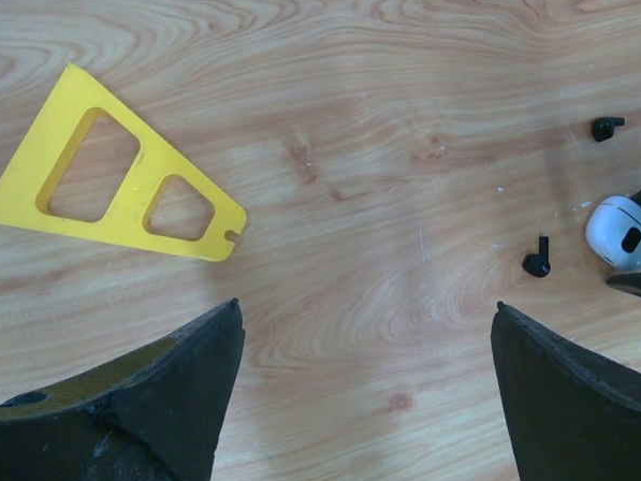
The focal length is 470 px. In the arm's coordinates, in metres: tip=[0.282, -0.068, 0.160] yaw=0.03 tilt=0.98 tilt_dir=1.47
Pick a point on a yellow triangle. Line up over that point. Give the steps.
Yellow triangle: pixel (79, 100)
Spot straight below the gripper: (321, 301)
Offset right in the image ≈ -0.139 m
Offset up in the image ≈ 0.112 m
Image right, in the arm's axes = (cos(yaw), sin(yaw)) = (cos(0.03), sin(0.03)) = (1.000, 0.030)
Image up, in the arm's axes = (-sin(yaw), cos(yaw)) = (-0.030, 1.000)
Move = offset right × image right + offset up × image up = -0.139 × (1.000, 0.030) + 0.112 × (-0.030, 1.000) = (-0.142, 0.108) m
Target = tip + move = (0.282, -0.068) + (-0.142, 0.108) = (0.140, 0.040) m
Length of the move = √((-0.142)² + 0.108²) = 0.178 m
Lined up to begin with (within 0.02 m)? 0.178 ≥ 0.02, so no
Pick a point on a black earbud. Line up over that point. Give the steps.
Black earbud: pixel (605, 125)
Spot straight below the gripper: (321, 301)
Offset right in the image ≈ 0.206 m
Offset up in the image ≈ 0.131 m
Image right, in the arm's axes = (cos(yaw), sin(yaw)) = (cos(0.03), sin(0.03)) = (1.000, 0.030)
Image up, in the arm's axes = (-sin(yaw), cos(yaw)) = (-0.030, 1.000)
Move = offset right × image right + offset up × image up = 0.206 × (1.000, 0.030) + 0.131 × (-0.030, 1.000) = (0.202, 0.137) m
Target = tip + move = (0.282, -0.068) + (0.202, 0.137) = (0.484, 0.069) m
Length of the move = √(0.202² + 0.137²) = 0.244 m
Lined up to begin with (within 0.02 m)? 0.244 ≥ 0.02, so no
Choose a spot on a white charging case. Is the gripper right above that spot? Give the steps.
White charging case: pixel (623, 234)
Spot straight below the gripper: (321, 301)
Offset right in the image ≈ 0.209 m
Offset up in the image ≈ 0.049 m
Image right, in the arm's axes = (cos(yaw), sin(yaw)) = (cos(0.03), sin(0.03)) = (1.000, 0.030)
Image up, in the arm's axes = (-sin(yaw), cos(yaw)) = (-0.030, 1.000)
Move = offset right × image right + offset up × image up = 0.209 × (1.000, 0.030) + 0.049 × (-0.030, 1.000) = (0.208, 0.055) m
Target = tip + move = (0.282, -0.068) + (0.208, 0.055) = (0.490, -0.013) m
Length of the move = √(0.208² + 0.055²) = 0.215 m
Lined up (within 0.02 m)? 0.215 ≥ 0.02, so no
